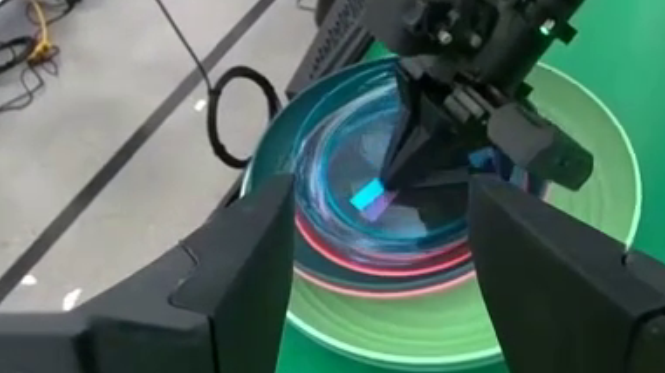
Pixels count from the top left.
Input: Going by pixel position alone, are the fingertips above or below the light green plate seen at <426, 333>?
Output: above
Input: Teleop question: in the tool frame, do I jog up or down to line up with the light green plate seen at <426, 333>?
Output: down
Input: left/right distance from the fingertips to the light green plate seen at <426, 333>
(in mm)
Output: 38 to the right
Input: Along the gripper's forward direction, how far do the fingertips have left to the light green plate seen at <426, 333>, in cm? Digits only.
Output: 14.0
